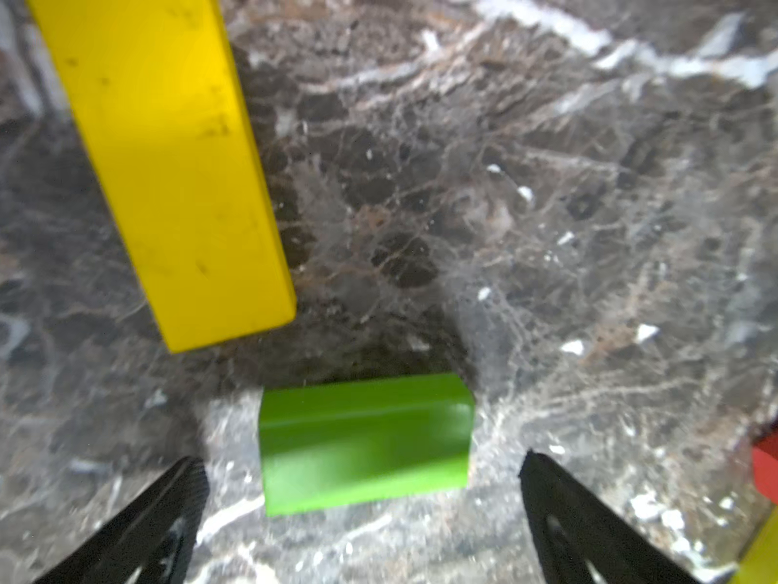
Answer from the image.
Wrist image vertical direction from the gripper axis for the short green block at x=365, y=444: up
